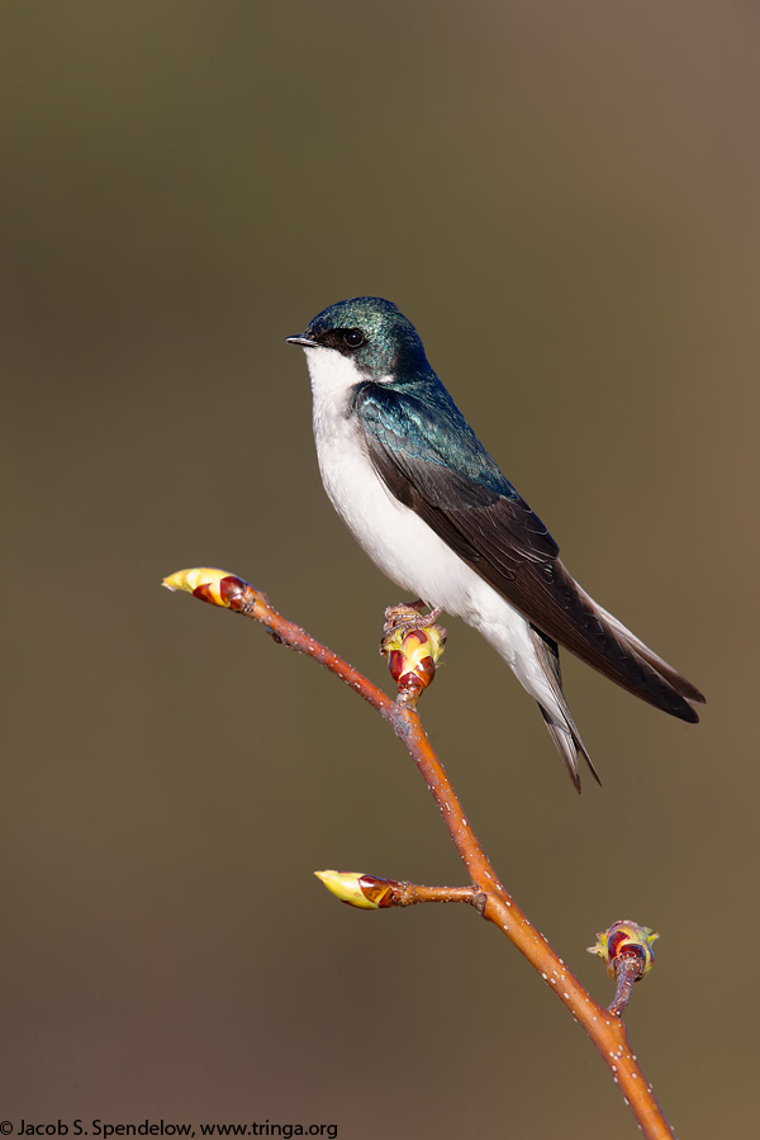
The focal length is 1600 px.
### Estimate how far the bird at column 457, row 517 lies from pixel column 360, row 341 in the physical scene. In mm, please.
Roughly 50 mm.

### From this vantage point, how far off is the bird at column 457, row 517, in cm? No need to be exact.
Roughly 36 cm.

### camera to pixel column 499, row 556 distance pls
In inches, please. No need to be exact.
Roughly 14 in.

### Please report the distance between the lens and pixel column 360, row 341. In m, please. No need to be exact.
Roughly 0.38 m.

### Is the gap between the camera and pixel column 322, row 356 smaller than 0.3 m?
No.

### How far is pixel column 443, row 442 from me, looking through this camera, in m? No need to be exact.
Roughly 0.36 m.

